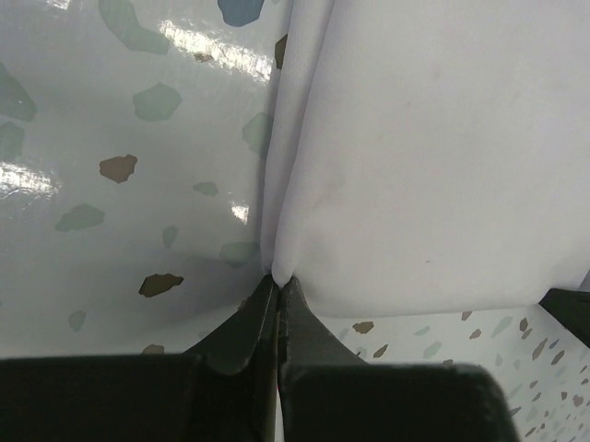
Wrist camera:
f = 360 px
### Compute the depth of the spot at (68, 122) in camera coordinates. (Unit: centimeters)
10.2 cm

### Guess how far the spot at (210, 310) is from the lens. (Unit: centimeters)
14.4 cm

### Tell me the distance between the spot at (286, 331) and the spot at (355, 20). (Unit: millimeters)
101 mm

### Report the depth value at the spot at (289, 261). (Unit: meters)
0.137 m

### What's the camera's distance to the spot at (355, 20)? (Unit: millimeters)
118 mm

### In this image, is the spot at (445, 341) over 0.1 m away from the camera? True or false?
true

